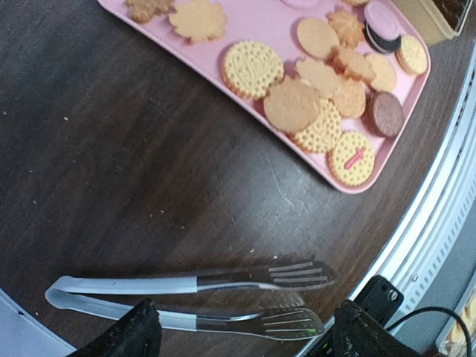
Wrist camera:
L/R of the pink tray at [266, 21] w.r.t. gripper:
right
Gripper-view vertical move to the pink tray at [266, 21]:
up
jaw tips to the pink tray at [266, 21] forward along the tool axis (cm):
16.0
